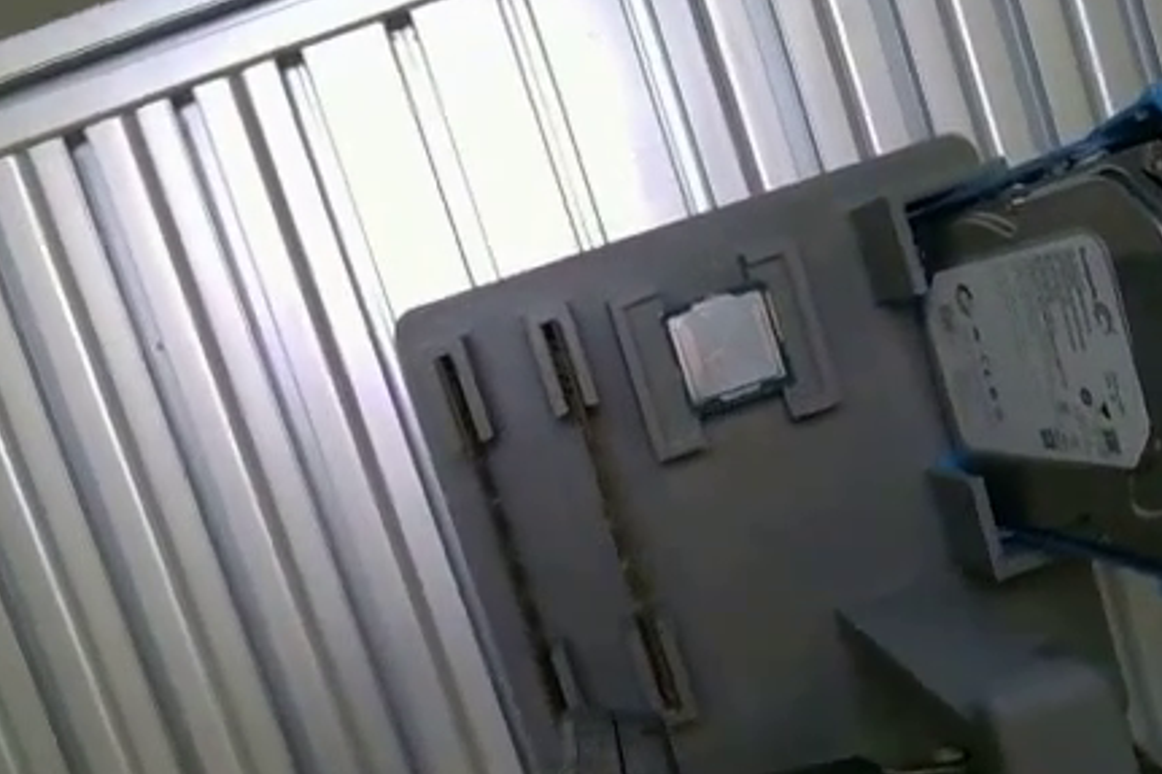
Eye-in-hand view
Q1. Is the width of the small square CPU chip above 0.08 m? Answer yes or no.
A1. No.

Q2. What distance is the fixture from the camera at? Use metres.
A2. 0.365 m.

